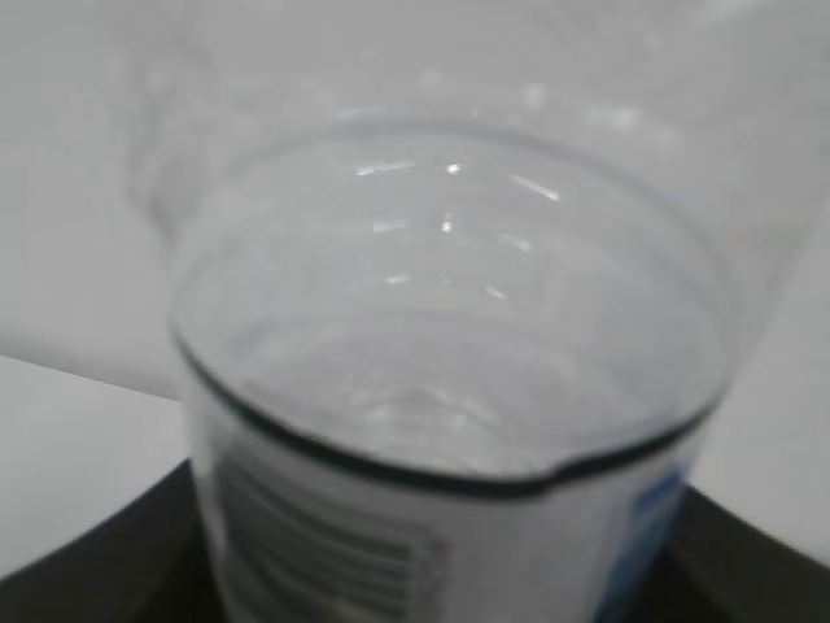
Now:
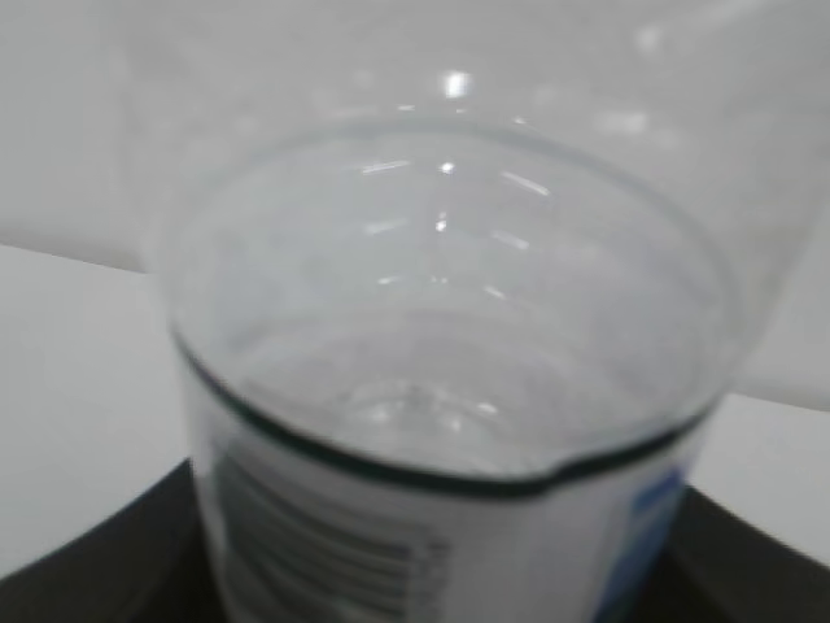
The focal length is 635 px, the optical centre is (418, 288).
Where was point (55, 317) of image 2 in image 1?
[125, 447]
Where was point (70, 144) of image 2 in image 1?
[151, 293]
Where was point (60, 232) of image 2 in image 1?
[132, 365]
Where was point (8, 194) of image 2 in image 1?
[91, 331]
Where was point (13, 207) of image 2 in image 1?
[94, 341]
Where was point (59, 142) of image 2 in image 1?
[141, 291]
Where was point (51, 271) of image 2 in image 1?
[122, 402]
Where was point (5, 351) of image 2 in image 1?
[82, 479]
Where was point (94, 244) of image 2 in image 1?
[160, 376]
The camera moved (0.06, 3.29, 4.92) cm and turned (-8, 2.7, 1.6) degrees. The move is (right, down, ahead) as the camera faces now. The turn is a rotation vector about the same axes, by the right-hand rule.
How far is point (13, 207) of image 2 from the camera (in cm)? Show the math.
Same point in image 1: (94, 341)
Lens distortion: small
Without the rotation = (94, 341) rotated by (8, -2.7, -1.6) degrees = (57, 262)
Shift in y = 262 - 207 = 55 px
Pixels from centre = 262 - 288 = -26 px
Depth = (focal length * move down - pixels from centre * move ahead) / shift = (635 * 3.29 - (-26) * 4.92) / 55 = (2089.15 - (-127.92)) / 55 = 2217.07 / 55 = 40.3 cm
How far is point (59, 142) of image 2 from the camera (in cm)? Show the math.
Same point in image 1: (141, 291)
Lens distortion: small
Without the rotation = (141, 291) rotated by (8, -2.7, -1.6) degrees = (101, 209)
Shift in y = 209 - 142 = 67 px
Pixels from centre = 209 - 288 = -79 px
Depth = (focal length * move down - pixels from centre * move ahead) / shift = (635 * 3.29 - (-79) * 4.92) / 67 = (2089.15 - (-388.68)) / 67 = 2477.83 / 67 = 37.0 cm
